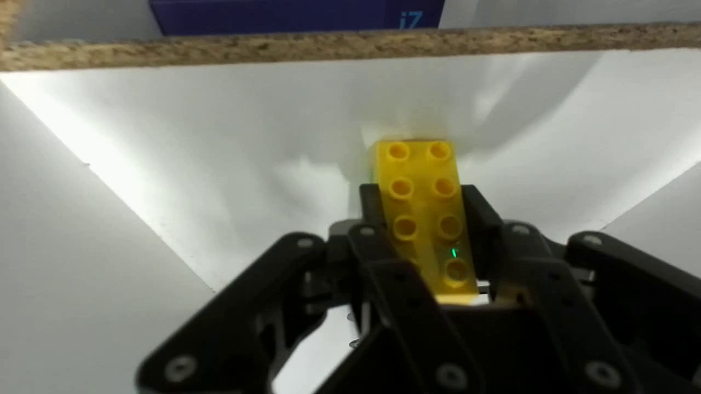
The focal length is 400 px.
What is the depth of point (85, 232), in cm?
16.0
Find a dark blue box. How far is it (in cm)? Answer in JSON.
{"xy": [186, 17], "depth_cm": 24.0}
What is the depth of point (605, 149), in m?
0.184
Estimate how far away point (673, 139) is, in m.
0.182
